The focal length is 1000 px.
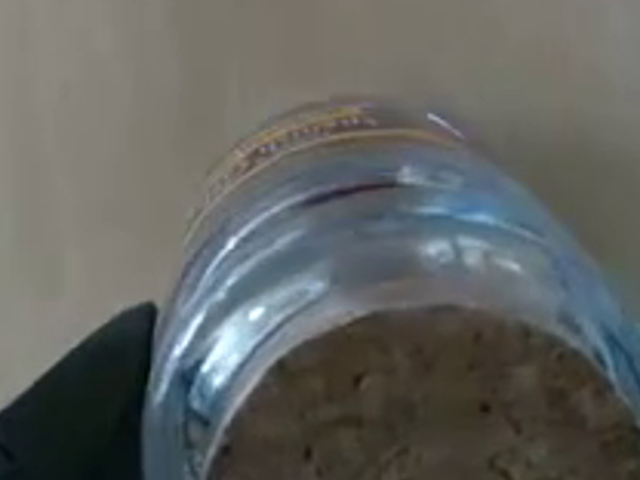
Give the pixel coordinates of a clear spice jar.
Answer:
(413, 441)

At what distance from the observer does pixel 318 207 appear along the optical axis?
0.084 meters

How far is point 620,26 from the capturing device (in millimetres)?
117

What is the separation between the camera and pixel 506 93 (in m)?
0.121

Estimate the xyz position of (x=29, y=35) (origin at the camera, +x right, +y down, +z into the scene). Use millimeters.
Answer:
(-36, -26, 122)

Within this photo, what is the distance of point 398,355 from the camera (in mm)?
69

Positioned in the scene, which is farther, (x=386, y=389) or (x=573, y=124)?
(x=573, y=124)

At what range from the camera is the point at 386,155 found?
0.304 feet

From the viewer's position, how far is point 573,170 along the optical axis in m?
0.123

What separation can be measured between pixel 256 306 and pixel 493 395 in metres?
0.018

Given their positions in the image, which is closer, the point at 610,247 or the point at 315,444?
the point at 315,444

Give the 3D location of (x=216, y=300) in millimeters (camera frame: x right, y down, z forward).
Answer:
(-8, 5, 80)

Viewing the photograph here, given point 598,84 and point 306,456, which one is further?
point 598,84

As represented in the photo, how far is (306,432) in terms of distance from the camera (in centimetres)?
6.9

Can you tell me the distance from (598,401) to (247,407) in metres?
0.024

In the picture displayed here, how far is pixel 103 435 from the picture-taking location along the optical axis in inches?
2.92

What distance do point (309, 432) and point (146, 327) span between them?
0.107 feet
